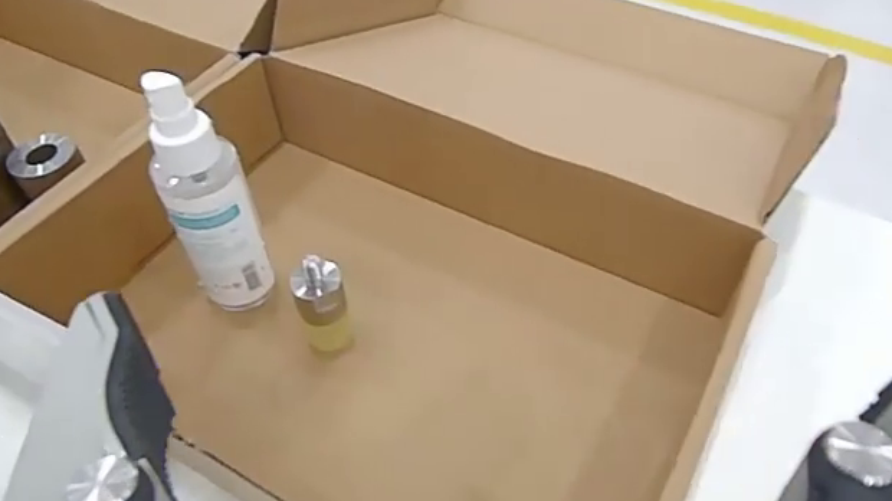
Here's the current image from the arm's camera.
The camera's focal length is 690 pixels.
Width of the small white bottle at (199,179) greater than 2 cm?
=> yep
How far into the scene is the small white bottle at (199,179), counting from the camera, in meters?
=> About 0.310 m.
